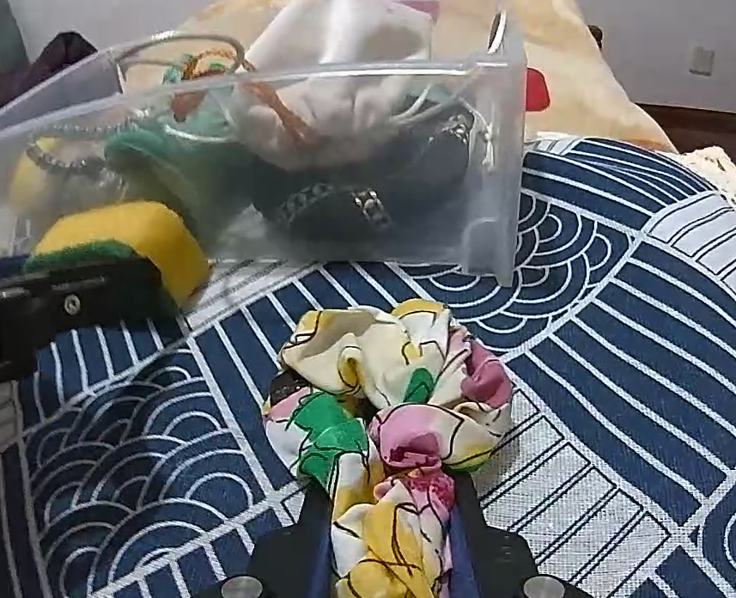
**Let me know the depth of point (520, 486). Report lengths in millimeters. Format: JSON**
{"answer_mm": 121}

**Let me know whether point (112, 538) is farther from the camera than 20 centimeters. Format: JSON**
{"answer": false}

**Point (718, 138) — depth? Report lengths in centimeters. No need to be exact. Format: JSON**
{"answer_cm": 144}

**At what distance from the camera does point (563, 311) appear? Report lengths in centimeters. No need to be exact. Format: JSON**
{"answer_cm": 16}

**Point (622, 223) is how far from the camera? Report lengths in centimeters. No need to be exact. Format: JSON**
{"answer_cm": 18}

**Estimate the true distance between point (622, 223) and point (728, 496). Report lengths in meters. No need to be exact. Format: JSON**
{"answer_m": 0.11}

